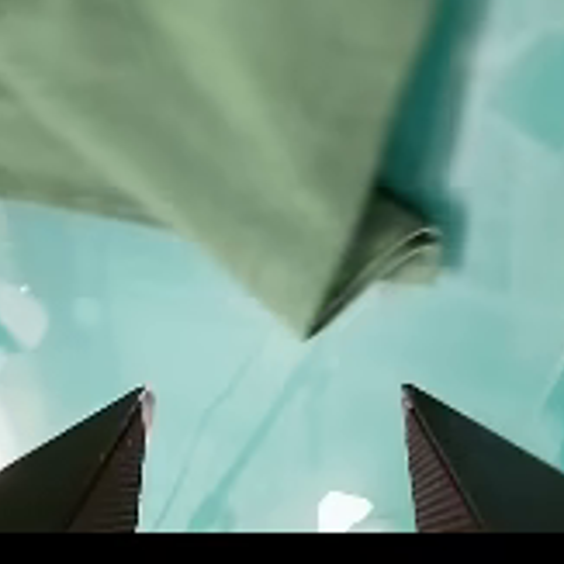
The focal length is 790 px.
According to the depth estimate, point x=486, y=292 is 27.0 centimeters from the camera.
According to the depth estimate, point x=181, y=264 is 31.6 centimeters from the camera.
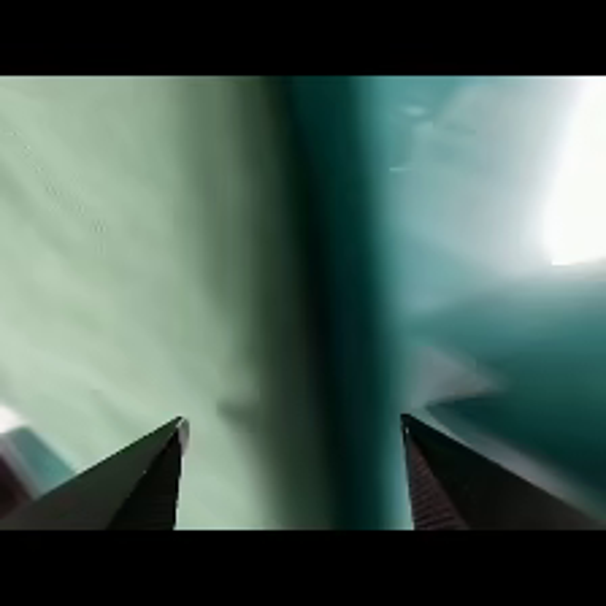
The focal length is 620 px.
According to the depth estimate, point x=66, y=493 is 12.0 centimeters from the camera.
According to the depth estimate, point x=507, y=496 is 11.4 centimeters from the camera.
